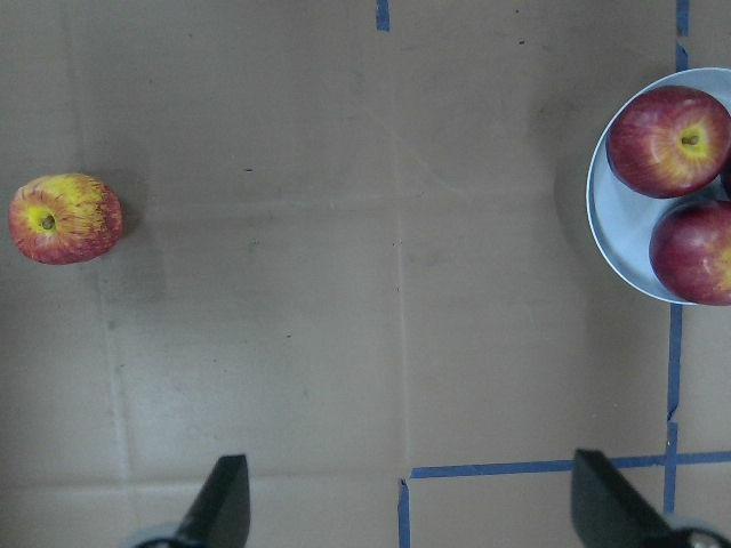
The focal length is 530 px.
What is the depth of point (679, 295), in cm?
40.4
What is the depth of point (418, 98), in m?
0.42
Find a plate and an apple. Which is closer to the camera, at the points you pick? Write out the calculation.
Plate: pixel (623, 216), depth ≈ 42.9 cm
Apple: pixel (64, 219), depth ≈ 37.0 cm
Comparison: 37.0 < 42.9
Answer: apple
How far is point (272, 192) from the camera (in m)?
0.43
